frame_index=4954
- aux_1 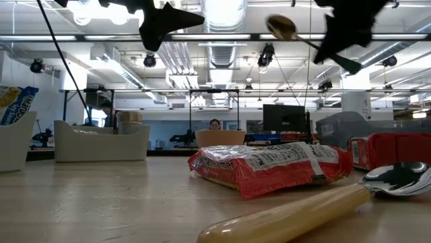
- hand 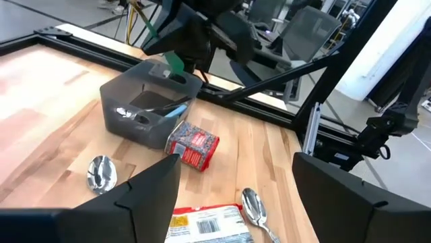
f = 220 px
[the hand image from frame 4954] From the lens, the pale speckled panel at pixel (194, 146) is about 0.382 m away.
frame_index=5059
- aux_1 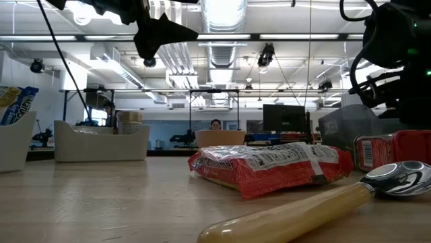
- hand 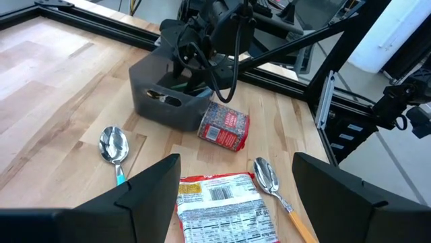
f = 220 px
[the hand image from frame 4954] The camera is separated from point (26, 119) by 0.358 m.
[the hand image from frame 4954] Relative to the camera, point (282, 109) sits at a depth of 0.718 m.
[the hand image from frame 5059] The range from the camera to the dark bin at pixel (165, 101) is 0.358 m.
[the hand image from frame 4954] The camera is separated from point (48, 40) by 0.541 m.
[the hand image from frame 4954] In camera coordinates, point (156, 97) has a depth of 0.533 m.
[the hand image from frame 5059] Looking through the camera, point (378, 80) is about 3.832 m away.
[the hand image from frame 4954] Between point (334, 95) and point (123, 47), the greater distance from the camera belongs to point (334, 95).
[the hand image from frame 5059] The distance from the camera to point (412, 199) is 1.828 m.
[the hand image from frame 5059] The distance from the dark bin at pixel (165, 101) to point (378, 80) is 4.616 m.
